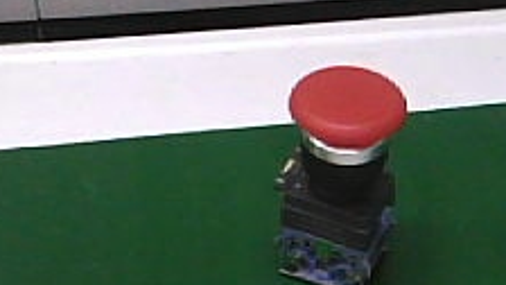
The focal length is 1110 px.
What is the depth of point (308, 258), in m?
0.383
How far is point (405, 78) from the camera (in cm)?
60.4
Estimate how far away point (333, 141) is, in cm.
33.1
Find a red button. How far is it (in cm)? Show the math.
Position in the image: (346, 107)
Endpoints: (290, 107), (405, 107)
Size in pixels = 405 - 290 = 115 px
Real size ≈ 3.5 cm
Depth = focal length · real size / size in pixels = 1110 · 3.5 / 115 = 33.8 cm
